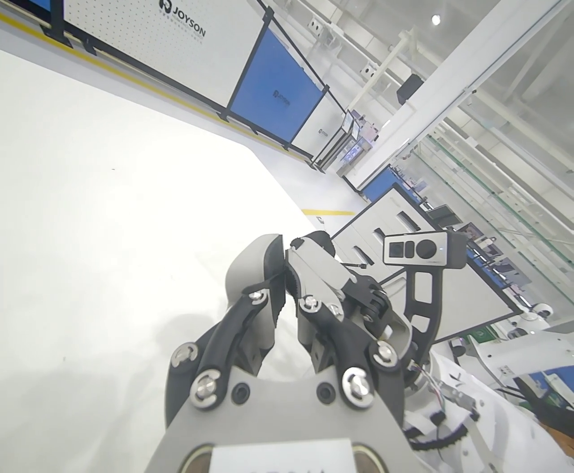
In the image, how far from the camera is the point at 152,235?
0.243 metres

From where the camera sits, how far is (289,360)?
249 millimetres

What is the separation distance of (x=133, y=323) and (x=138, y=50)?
7.680ft

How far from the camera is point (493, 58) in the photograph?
222.5cm

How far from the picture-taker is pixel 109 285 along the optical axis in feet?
0.604

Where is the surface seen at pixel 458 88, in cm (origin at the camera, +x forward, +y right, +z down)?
(254.8, 228.8, -210.2)

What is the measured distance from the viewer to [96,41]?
54.68 inches

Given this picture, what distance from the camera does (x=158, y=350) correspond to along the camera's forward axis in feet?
0.578

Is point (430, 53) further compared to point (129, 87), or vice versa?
point (430, 53)

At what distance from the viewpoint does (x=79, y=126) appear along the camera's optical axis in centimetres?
26.6

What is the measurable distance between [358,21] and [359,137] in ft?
8.437

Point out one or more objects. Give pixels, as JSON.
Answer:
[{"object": "single thin black zip tie", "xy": [354, 265]}]

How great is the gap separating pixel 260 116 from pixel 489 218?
4.660m

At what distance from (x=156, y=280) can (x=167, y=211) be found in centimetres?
11.2

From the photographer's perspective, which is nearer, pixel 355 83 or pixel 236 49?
pixel 236 49

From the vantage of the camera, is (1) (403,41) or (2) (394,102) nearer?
(1) (403,41)

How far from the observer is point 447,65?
101.03 inches

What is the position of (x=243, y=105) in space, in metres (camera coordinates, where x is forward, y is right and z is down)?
(2.263, -0.444, -1.629)
